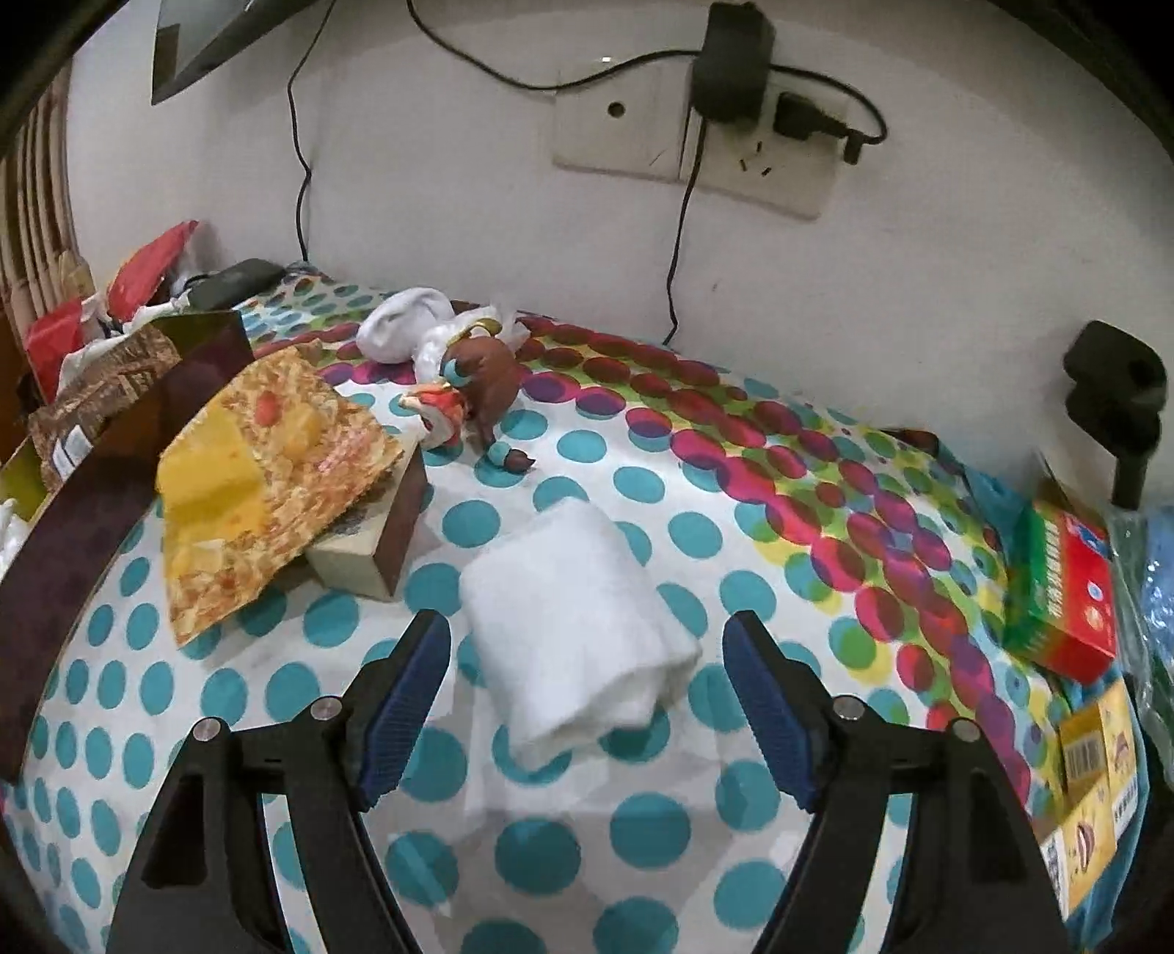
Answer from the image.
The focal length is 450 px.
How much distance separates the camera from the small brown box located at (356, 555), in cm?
Estimated at 13.5cm.

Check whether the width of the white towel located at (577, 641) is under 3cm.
No.

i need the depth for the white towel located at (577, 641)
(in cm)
I'd estimate 10.1cm.

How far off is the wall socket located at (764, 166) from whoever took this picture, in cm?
Maybe 18.8cm.

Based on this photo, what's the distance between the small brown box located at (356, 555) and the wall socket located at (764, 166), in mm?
Just about 275mm.

